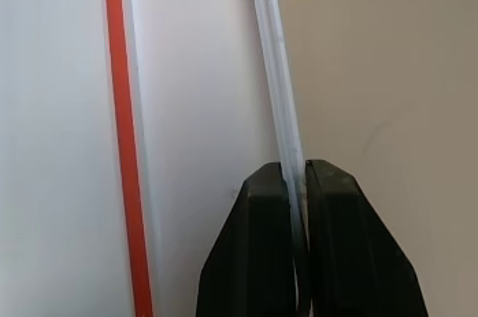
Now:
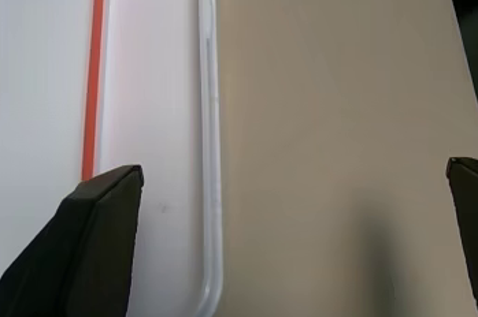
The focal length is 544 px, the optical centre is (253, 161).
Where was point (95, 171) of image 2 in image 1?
[140, 151]
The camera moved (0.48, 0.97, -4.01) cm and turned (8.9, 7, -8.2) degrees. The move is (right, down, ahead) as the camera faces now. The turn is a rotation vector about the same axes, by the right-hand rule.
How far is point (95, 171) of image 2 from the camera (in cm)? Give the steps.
Match in image 1: (140, 151)
Lens distortion: small
With the camera's turn undone = (140, 151) rotated by (-8.9, -7, 8.2) degrees = (64, 215)
Disparity in y = 215 - 171 = 44 px
Pixels from centre = 215 - 161 = 54 px
Depth = (focal length * move down - pixels from centre * move ahead) / disparity = (544 * 0.97 - 54 * (-4.01)) / 44 = (527.68 - (-216.54)) / 44 = 744.22 / 44 = 16.9 cm
